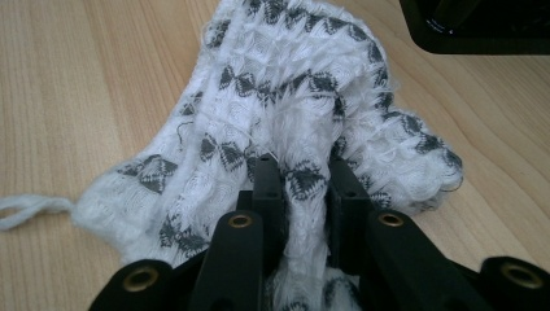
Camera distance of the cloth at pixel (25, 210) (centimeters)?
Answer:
The cloth at pixel (25, 210) sits about 10.5 cm away.
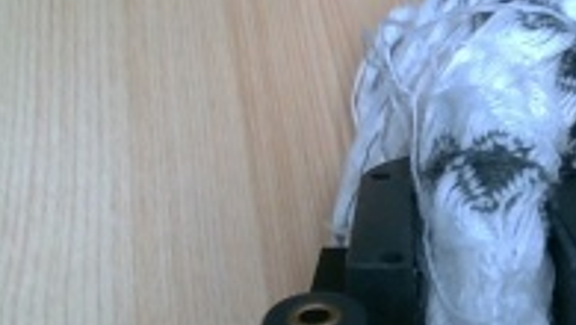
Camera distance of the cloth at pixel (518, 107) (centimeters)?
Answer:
The cloth at pixel (518, 107) sits about 8.8 cm away.
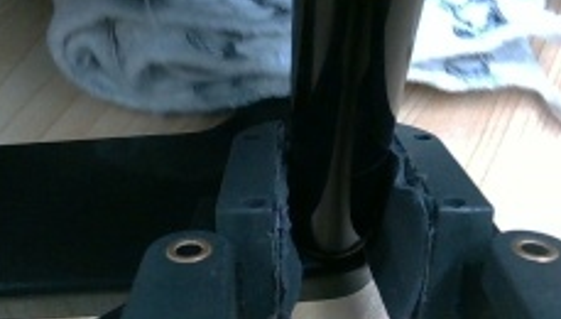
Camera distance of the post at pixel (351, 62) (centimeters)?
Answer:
The post at pixel (351, 62) sits about 7.2 cm away.
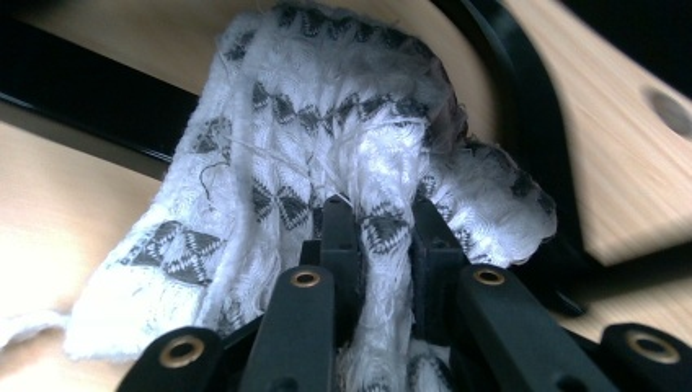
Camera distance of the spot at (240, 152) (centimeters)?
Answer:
The spot at (240, 152) sits about 9.2 cm away.
